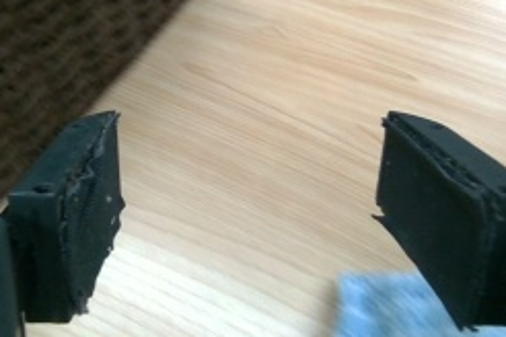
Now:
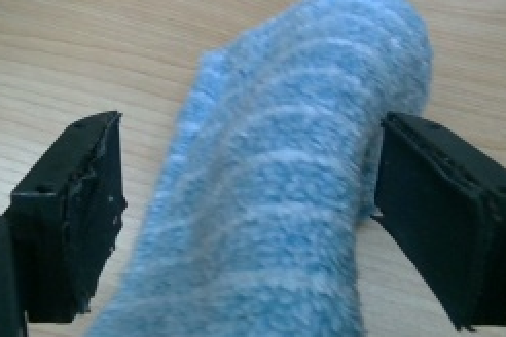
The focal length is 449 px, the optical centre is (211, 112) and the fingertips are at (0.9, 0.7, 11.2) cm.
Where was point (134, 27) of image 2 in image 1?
[263, 220]
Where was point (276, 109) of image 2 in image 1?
out of view
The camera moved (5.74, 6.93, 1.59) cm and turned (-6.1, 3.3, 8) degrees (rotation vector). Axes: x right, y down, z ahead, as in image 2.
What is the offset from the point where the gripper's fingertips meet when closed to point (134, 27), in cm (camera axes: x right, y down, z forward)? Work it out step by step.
Match in image 1: (263, 220)
Lens distortion: small
Without the rotation = (263, 220) rotated by (6.1, -3.3, -8) degrees = (247, 164)
Parallax in y = 164 − 27 = 137 px
Pixels from centre = 164 − 112 = 52 px
Depth = (focal length × move down − pixels from centre × move ahead) ÷ parallax = (449 × 6.93 − 52 × 1.59) ÷ 137 = (3111.57 − 82.68) ÷ 137 = 3028.89 ÷ 137 = 22.1 cm
Right of the camera = (x − centre x) × depth ÷ focal length = (134 − 211) × 22.1 ÷ 449 = -3.8 cm
Down from the camera = (y − centre y) × depth ÷ focal length = (27 − 112) × 22.1 ÷ 449 = -4.2 cm
Offset = (right, down, depth) − fingertips = (-3.8, -4.2, 22.1) − (0.9, 0.7, 11.2) = (-4.7, -4.9, 10.9) cm
Between the fingers? no
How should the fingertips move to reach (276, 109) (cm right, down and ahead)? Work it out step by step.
Match in image 1: out of view, so can't triangulate
Estimated depth ≈ 12.2 cm
Right of the camera = (x − centre x) × depth ÷ focal length = (276 − 211) × 12.2 ÷ 449 = 1.8 cm
Down from the camera = (y − centre y) × depth ÷ focal length = (109 − 112) × 12.2 ÷ 449 = -0.1 cm
Offset = (right, down, depth) − fingertips = (1.8, -0.1, 12.2) − (0.9, 0.7, 11.2) = (0.9, -0.8, 1.0) cm
Between the fingers? maybe
